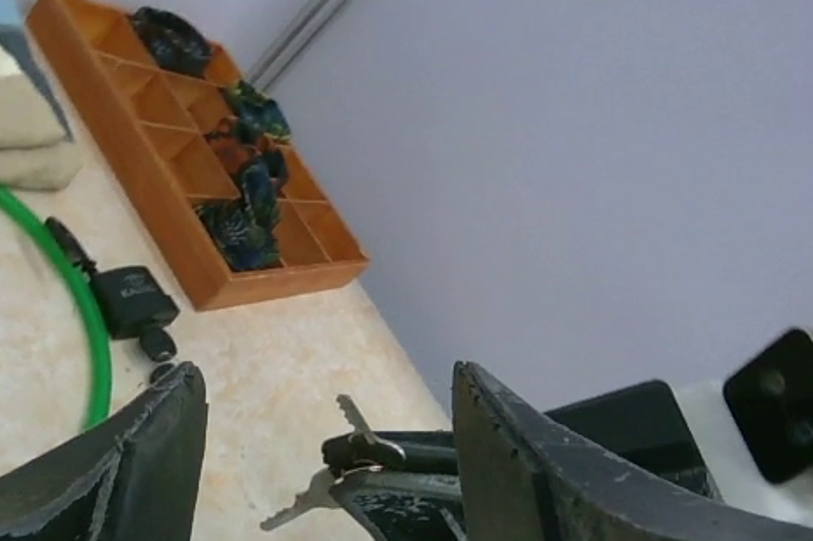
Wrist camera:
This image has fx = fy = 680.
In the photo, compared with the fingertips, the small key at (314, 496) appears lower.
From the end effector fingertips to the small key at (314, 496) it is 6.1 cm.
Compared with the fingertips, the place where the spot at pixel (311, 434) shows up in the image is lower.
